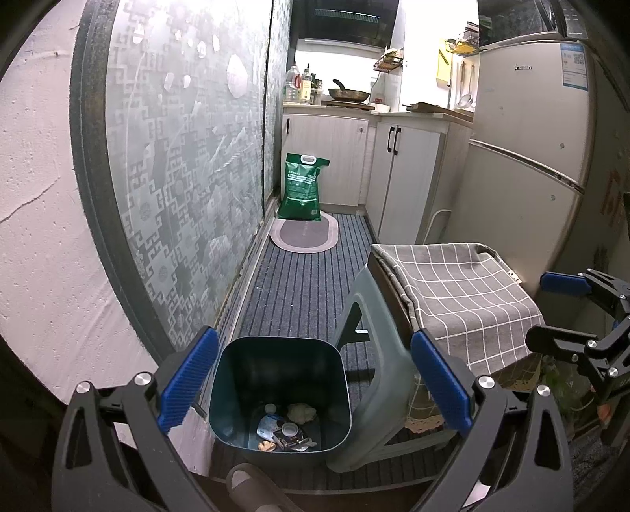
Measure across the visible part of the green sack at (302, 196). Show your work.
True span ≈ 41.3 cm
Edge pixels: (299, 219), (308, 155)
Apparent span = √((308 − 299)² + (219 − 155)²) = 65 px
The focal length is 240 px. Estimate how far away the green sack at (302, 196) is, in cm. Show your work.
Distance = focal length × true span ÷ apparent span = 240 × 41.3 ÷ 65 = 152.5 cm
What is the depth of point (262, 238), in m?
1.151
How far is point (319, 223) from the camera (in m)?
1.500
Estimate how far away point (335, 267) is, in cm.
113.4
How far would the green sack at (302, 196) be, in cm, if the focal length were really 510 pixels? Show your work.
Distance = focal length × true span ÷ apparent span = 510 × 41.3 ÷ 65 = 324.0 cm
